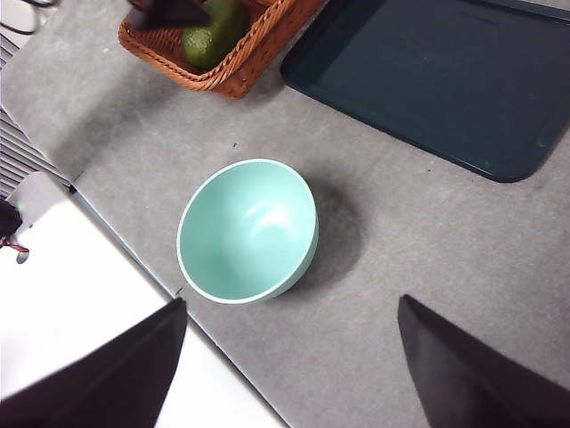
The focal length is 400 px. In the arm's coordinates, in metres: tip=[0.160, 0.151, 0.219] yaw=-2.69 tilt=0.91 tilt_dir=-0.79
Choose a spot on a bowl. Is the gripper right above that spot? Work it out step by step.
Bowl: at (245, 232)
Spot straight below the gripper: (397, 373)
Offset right in the picture ≈ -0.124 m
Offset up in the picture ≈ 0.124 m
Picture right, in the arm's axes = (cos(yaw), sin(yaw)) = (cos(-2.69), sin(-2.69)) = (-0.900, -0.436)
Picture up, in the arm's axes = (-sin(yaw), cos(yaw)) = (0.436, -0.900)
Move = offset right · picture right + offset up · picture up = -0.124 · (-0.900, -0.436) + 0.124 · (0.436, -0.900) = (0.166, -0.058) m
Goal = tip + move = (0.160, 0.151) + (0.166, -0.058) = (0.326, 0.093) m
Length of the move = √(0.166² + (-0.058)²) = 0.176 m
Lined up (within 0.02 m)? 0.176 ≥ 0.02, so no
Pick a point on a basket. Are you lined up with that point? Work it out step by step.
Basket: at (241, 67)
Spot straight below the gripper: (397, 373)
Offset right in the picture ≈ -0.112 m
Offset up in the picture ≈ 0.279 m
Picture right, in the arm's axes = (cos(yaw), sin(yaw)) = (cos(-2.69), sin(-2.69)) = (-0.900, -0.436)
Picture up, in the arm's axes = (-sin(yaw), cos(yaw)) = (0.436, -0.900)
Move = offset right · picture right + offset up · picture up = -0.112 · (-0.900, -0.436) + 0.279 · (0.436, -0.900) = (0.222, -0.202) m
Goal = tip + move = (0.160, 0.151) + (0.222, -0.202) = (0.382, -0.051) m
Length of the move = √(0.222² + (-0.202)²) = 0.300 m
Lined up (within 0.02 m)? 0.300 ≥ 0.02, so no
